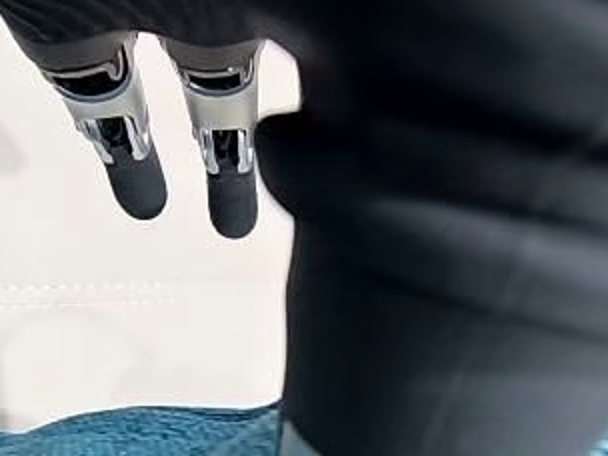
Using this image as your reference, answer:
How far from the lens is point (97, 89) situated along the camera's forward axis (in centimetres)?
14.5

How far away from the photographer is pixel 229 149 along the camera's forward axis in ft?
0.579

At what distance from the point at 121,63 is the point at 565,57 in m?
0.110

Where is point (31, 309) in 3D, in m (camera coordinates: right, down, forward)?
(-0.130, 0.038, 0.289)

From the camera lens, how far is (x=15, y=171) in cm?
30.1

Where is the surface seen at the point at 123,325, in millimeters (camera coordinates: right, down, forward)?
(-92, 48, 311)

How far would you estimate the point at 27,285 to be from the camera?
0.957 feet

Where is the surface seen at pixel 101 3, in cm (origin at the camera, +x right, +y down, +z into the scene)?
(-2.8, -3.0, 9.3)

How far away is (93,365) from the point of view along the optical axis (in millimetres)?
296

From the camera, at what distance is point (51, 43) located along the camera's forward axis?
0.110 metres

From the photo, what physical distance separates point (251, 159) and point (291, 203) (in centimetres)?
12.5

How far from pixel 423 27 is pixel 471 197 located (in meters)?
0.012

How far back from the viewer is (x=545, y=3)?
0.047 m

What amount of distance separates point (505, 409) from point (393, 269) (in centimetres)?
1.6

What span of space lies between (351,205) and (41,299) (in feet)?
0.906

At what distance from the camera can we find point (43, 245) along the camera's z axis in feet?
0.983

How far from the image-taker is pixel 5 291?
0.286 metres

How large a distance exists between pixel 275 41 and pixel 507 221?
0.027m
